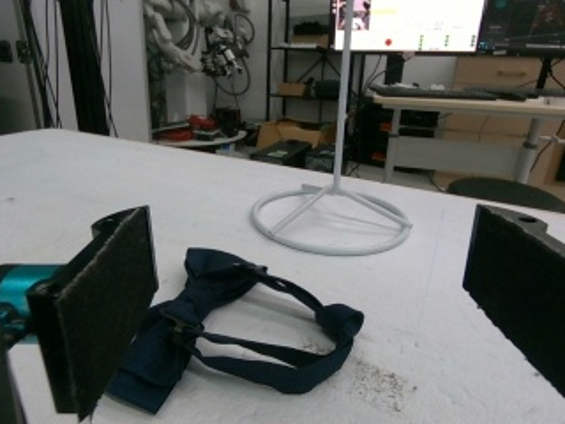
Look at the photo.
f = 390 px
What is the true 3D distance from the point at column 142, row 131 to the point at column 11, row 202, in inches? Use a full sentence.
The actual distance between the point at column 142, row 131 and the point at column 11, row 202 is close to 102.1 in.
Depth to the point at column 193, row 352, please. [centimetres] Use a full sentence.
The point at column 193, row 352 appears at a camera distance of 16.4 cm.
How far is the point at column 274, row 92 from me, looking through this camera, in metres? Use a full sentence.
From the viewpoint of this photo, the point at column 274, row 92 is 3.405 m away.
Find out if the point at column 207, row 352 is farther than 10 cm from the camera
yes
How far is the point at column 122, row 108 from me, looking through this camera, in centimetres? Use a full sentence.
From where the picture was taken, the point at column 122, row 108 is about 255.7 cm away.
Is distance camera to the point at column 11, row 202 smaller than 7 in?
no
